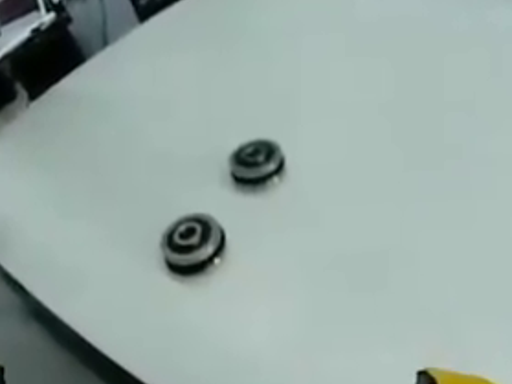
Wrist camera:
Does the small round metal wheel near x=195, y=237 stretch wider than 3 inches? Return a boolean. false
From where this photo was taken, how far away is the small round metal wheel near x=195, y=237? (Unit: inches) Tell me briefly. 9.7 inches, roughly.
